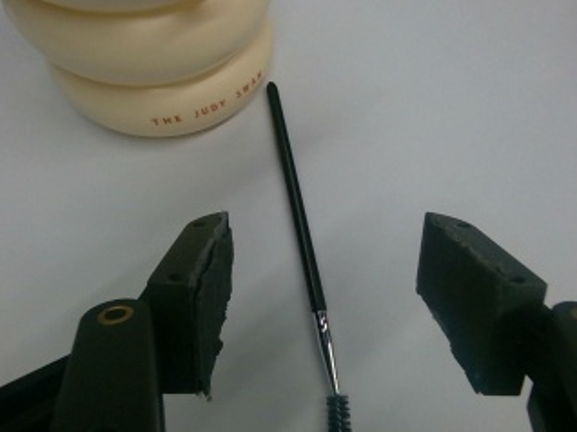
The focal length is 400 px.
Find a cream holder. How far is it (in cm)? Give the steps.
Position in the image: (173, 109)
Edge pixels: (78, 108), (266, 68)
Size in the image = √((266 − 78)² + (108 − 68)²) = 192 px
True size ≈ 8.2 cm
Distance from the camera = focal length × true size ÷ size in the image = 400 × 8.2 ÷ 192 = 17.1 cm
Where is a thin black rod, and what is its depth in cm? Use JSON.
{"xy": [276, 113], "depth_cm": 18.8}
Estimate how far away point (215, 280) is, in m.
0.084
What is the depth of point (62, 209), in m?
0.168
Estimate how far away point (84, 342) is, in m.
0.061
